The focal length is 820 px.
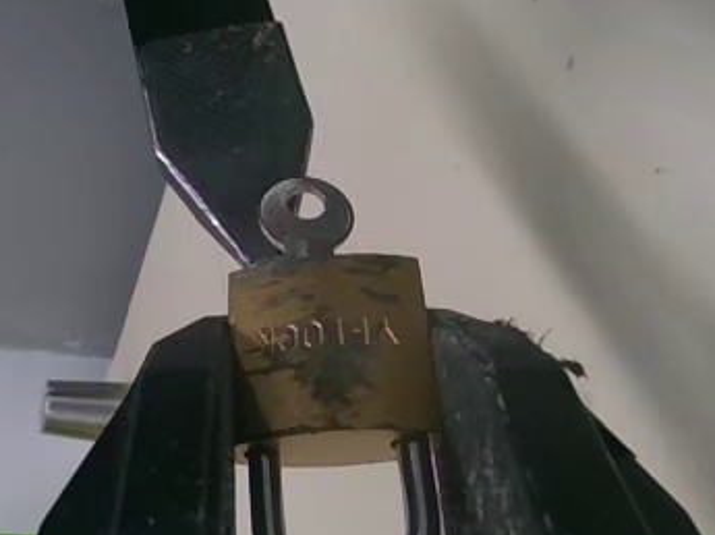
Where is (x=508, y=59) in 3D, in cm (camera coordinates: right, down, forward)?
(4.0, -5.6, 22.6)

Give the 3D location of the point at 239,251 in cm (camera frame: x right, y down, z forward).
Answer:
(-1.7, -0.2, 11.8)

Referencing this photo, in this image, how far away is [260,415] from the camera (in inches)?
3.56

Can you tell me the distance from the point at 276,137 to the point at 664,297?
0.283ft

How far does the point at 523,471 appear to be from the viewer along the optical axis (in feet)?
0.223

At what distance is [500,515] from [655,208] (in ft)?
0.376

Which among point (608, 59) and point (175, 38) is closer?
point (175, 38)

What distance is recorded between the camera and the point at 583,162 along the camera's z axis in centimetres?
19.3

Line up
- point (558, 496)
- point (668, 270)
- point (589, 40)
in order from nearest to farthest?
1. point (558, 496)
2. point (668, 270)
3. point (589, 40)

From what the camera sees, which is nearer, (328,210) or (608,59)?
(328,210)

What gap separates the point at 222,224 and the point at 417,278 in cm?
3.4

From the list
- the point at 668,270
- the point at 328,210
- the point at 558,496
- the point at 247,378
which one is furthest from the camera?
the point at 668,270

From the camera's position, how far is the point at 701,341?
15.6cm

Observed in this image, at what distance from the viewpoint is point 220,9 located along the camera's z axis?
12.9 centimetres

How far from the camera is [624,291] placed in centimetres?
17.6

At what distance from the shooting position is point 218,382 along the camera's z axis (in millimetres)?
77

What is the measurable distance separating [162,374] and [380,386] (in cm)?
2.5

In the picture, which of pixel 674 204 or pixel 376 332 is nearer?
pixel 376 332

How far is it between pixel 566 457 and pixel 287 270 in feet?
0.136

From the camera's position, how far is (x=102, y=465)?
0.069 metres

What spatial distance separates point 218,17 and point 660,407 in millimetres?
110

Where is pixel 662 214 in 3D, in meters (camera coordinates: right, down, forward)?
(0.060, -0.010, 0.169)

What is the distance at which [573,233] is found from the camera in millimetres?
193
